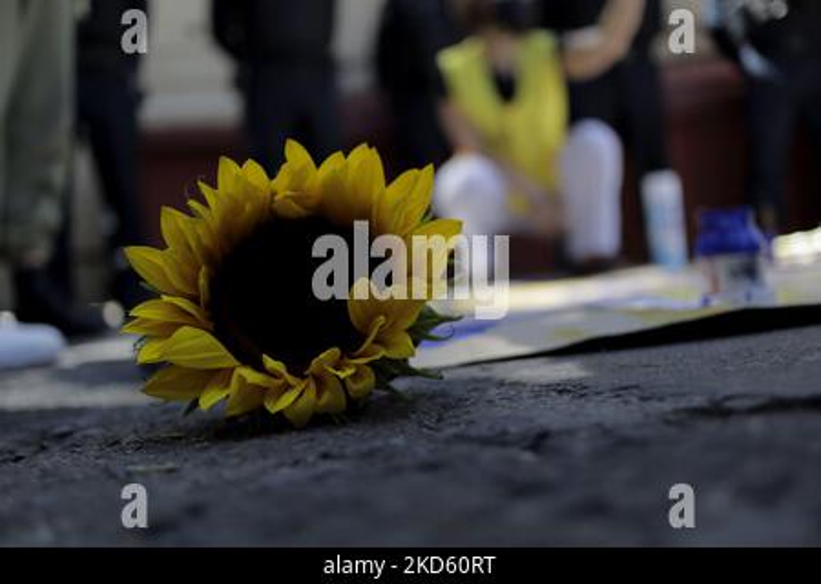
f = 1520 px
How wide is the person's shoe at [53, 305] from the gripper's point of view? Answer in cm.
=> I'd put it at 8.9 centimetres.
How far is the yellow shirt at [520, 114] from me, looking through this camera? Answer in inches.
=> It's 182.2 inches away.
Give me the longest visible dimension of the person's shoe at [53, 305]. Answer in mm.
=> Looks like 247 millimetres.
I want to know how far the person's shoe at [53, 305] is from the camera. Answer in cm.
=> About 370.4 centimetres from the camera.
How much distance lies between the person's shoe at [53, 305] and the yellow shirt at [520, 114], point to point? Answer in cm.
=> 162.7 centimetres
